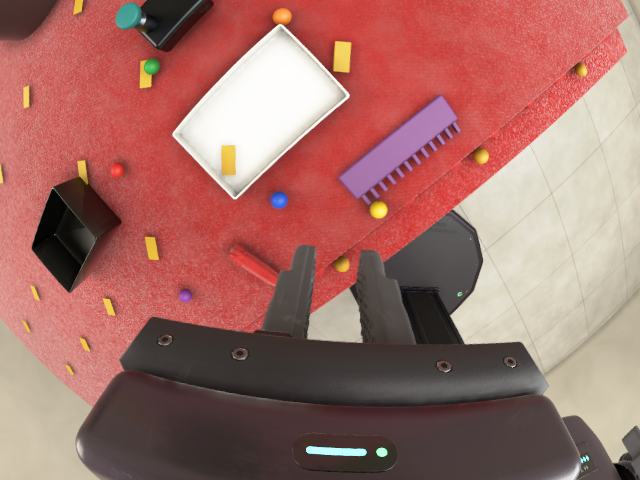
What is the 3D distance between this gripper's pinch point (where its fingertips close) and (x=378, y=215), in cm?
28.7

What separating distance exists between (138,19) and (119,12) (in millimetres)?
31

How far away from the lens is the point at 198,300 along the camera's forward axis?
1.750 feet

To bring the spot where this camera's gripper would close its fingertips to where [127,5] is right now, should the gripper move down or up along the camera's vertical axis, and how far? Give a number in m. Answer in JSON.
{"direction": "up", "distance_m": 0.290}

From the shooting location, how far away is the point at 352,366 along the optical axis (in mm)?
67

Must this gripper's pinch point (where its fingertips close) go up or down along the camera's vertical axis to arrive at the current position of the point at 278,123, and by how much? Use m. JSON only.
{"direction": "up", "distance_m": 0.177}

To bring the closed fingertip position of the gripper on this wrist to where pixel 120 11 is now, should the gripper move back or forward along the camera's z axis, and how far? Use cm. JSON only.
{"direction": "forward", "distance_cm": 6.9}

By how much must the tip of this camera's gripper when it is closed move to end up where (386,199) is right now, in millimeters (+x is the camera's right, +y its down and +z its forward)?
(92, -74, 287)

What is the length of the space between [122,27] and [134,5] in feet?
0.10

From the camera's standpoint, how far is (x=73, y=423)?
1344 millimetres

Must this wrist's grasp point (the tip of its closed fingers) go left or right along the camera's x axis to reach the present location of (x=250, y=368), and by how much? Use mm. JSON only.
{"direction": "left", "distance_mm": 25}

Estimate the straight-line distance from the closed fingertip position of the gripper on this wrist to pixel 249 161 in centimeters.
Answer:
31.4

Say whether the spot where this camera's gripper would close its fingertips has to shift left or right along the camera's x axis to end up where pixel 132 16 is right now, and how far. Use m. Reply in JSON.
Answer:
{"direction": "left", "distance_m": 0.228}

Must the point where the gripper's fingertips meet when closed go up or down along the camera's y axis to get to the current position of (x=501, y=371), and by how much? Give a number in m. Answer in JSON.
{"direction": "down", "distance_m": 0.021}

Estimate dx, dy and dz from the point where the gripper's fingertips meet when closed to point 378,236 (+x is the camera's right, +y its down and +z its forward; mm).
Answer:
(97, -19, 377)

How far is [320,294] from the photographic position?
0.59m

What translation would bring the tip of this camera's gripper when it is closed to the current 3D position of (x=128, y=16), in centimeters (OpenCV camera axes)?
(-23.4, -27.5, 7.3)

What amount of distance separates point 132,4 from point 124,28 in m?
0.03

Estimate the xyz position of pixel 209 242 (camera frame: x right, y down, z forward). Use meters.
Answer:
(-0.185, 0.004, 0.484)

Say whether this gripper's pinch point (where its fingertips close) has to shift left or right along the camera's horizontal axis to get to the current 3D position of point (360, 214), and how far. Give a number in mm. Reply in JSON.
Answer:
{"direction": "right", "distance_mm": 53}
